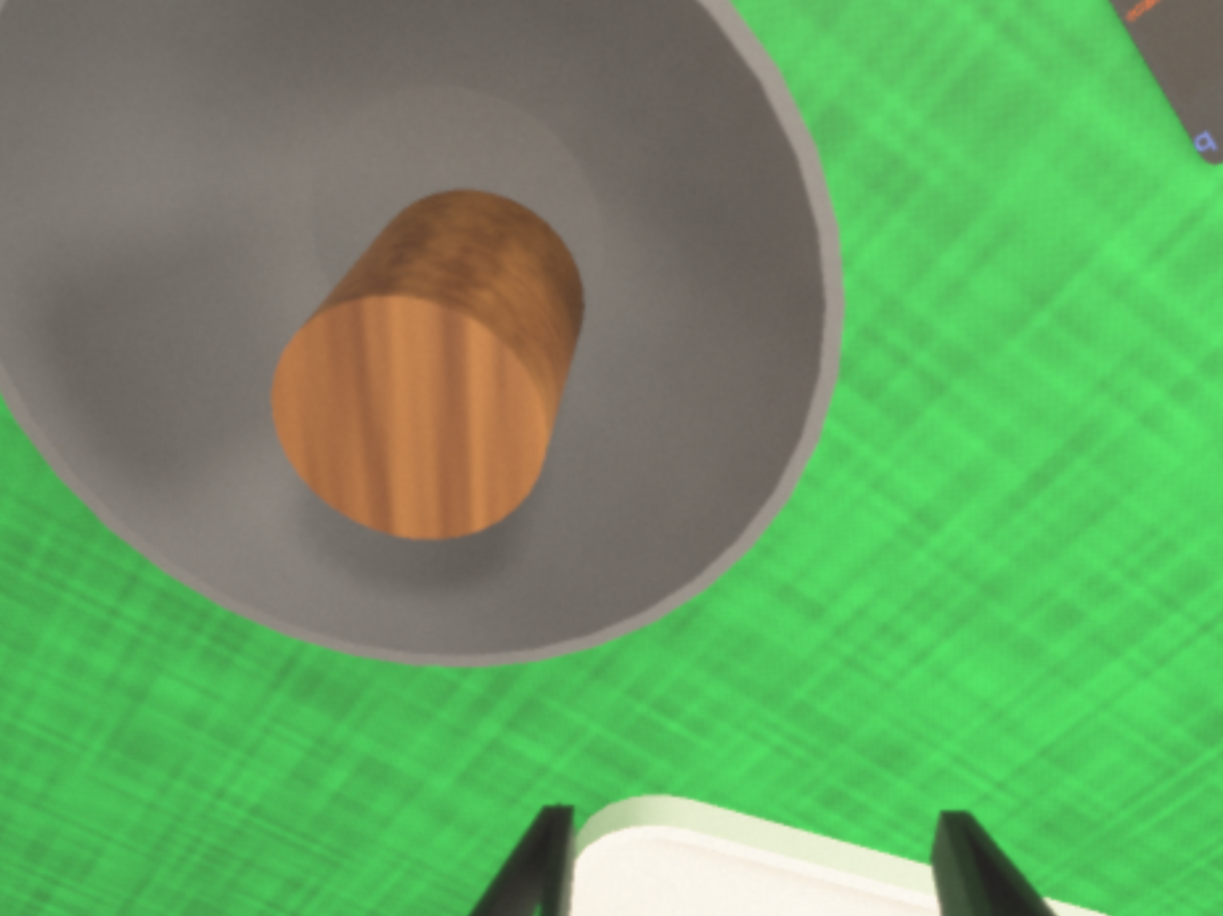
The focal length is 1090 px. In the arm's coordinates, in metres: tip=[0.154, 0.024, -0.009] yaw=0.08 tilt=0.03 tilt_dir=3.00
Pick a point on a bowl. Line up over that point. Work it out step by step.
Bowl: pixel (295, 120)
Going straight down, the gripper lands at: (744, 460)
Error right in the image ≈ -0.084 m
Error up in the image ≈ 0.051 m
Image right, in the arm's axes = (cos(yaw), sin(yaw)) = (cos(0.08), sin(0.08)) = (0.997, 0.080)
Image up, in the arm's axes = (-sin(yaw), cos(yaw)) = (-0.080, 0.997)
Move = error right · image right + error up · image up = -0.084 · (0.997, 0.080) + 0.051 · (-0.080, 0.997) = (-0.088, 0.044) m
Target = tip + move = (0.154, 0.024) + (-0.088, 0.044) = (0.066, 0.068) m
Length of the move = √((-0.088)² + 0.044²) = 0.098 m
Lined up before the move (within 0.02 m)? 0.098 ≥ 0.02, so no
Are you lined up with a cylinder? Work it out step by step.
Cylinder: pixel (435, 369)
Going straight down, the gripper lands at: (744, 460)
Error right in the image ≈ -0.049 m
Error up in the image ≈ 0.028 m
Image right, in the arm's axes = (cos(yaw), sin(yaw)) = (cos(0.08), sin(0.08)) = (0.997, 0.080)
Image up, in the arm's axes = (-sin(yaw), cos(yaw)) = (-0.080, 0.997)
Move = error right · image right + error up · image up = -0.049 · (0.997, 0.080) + 0.028 · (-0.080, 0.997) = (-0.051, 0.024) m
Target = tip + move = (0.154, 0.024) + (-0.051, 0.024) = (0.103, 0.048) m
Length of the move = √((-0.051)² + 0.024²) = 0.056 m
Lined up (within 0.02 m)? 0.056 ≥ 0.02, so no
